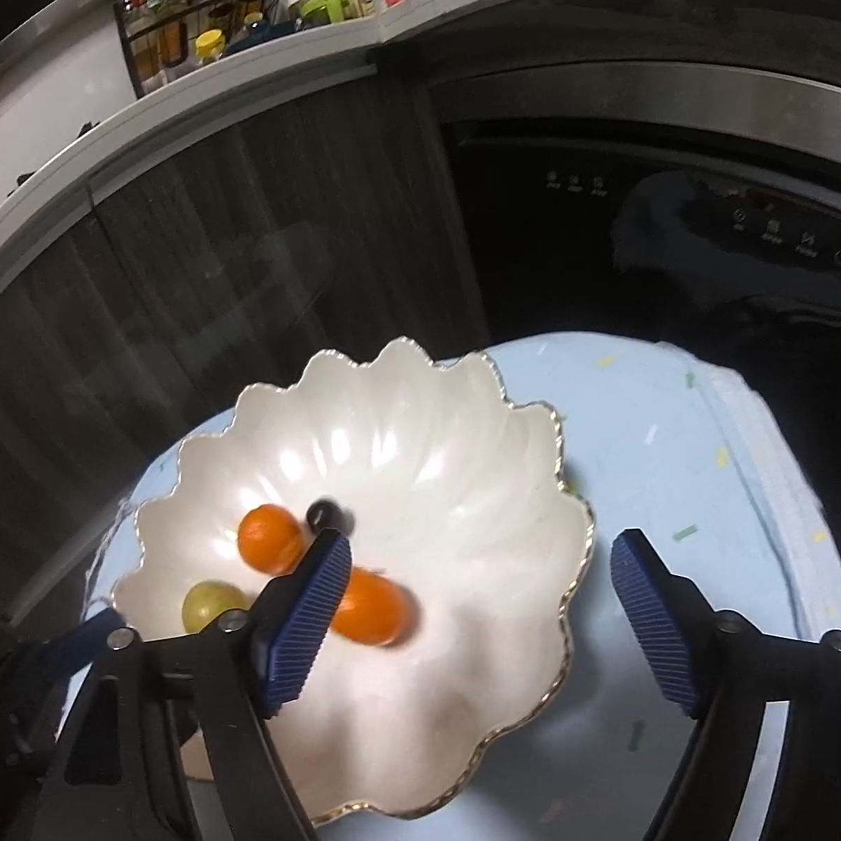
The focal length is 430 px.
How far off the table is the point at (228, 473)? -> 1.9 inches
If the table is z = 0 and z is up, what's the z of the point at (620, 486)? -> 0.0 inches
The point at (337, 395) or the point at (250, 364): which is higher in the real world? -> the point at (337, 395)
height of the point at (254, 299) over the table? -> 2.7 inches
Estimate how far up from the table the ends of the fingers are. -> 4.1 inches
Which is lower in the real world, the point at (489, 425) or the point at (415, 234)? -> the point at (415, 234)
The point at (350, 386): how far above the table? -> 2.1 inches
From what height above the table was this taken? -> 8.6 inches
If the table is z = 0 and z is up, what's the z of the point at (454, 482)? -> 0.6 inches
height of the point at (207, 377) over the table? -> 0.9 inches
